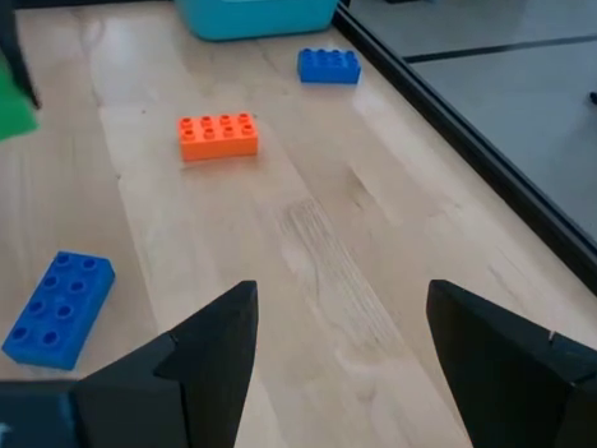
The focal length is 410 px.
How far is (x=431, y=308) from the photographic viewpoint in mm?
103

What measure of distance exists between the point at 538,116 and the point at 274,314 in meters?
2.24

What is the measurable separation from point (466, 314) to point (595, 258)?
28.9 centimetres

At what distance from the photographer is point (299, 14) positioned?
1.533ft

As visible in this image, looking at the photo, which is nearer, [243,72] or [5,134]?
[5,134]

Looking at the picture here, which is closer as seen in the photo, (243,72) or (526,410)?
(526,410)

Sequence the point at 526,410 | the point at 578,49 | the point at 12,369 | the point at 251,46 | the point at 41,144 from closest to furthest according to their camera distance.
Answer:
the point at 526,410, the point at 12,369, the point at 41,144, the point at 251,46, the point at 578,49

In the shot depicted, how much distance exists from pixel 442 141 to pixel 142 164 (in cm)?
27.1

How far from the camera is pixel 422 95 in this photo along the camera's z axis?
0.41m

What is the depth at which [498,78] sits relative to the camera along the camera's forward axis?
223.5cm

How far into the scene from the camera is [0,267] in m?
0.26

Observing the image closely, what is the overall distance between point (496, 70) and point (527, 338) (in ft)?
8.56

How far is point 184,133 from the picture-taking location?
0.32m

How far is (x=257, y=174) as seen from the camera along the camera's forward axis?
0.33m

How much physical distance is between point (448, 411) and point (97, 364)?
19.7 centimetres

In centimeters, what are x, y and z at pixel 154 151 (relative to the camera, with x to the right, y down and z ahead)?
(-11.7, -5.9, 33.7)

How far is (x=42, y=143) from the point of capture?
0.33 m

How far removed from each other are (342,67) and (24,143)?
29.4 cm

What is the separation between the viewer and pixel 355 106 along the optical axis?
0.41 meters

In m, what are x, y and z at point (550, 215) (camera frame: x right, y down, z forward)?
(0.200, -0.007, 0.324)

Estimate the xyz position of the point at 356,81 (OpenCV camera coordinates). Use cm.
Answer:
(6.1, -15.0, 43.3)

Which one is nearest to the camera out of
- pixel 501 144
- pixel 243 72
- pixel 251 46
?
pixel 243 72
